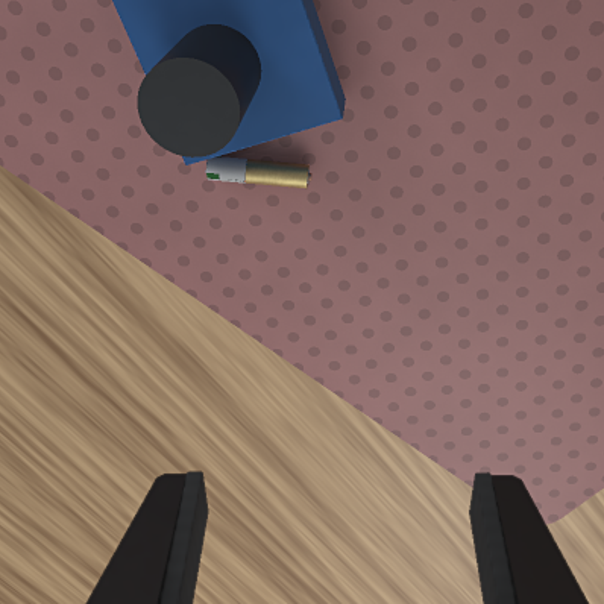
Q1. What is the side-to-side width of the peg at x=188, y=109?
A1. 1.3 inches

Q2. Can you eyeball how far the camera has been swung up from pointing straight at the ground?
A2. 33°

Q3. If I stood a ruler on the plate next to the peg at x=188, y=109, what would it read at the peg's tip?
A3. 1.9 inches

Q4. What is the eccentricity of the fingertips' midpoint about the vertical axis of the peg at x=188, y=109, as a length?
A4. 2.3 inches

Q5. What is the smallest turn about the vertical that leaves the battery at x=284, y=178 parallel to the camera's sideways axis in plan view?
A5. 3°

